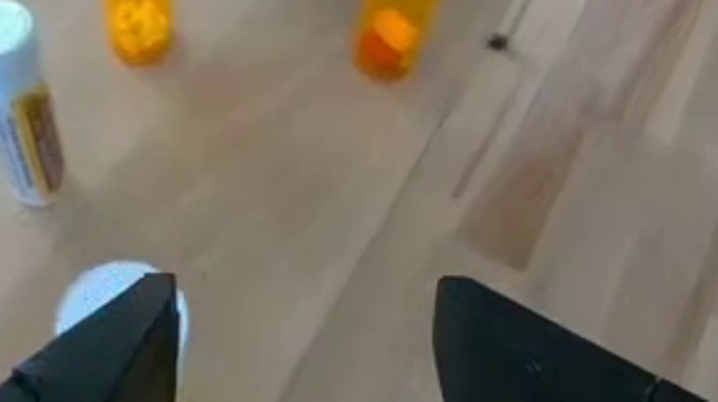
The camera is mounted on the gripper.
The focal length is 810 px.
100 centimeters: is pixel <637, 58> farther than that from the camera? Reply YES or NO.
NO
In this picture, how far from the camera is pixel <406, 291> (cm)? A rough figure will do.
41
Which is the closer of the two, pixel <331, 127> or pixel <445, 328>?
pixel <445, 328>
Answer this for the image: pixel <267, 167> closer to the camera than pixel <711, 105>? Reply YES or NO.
YES
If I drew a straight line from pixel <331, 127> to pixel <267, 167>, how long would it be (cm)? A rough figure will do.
3
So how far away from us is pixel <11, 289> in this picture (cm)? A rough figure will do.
22
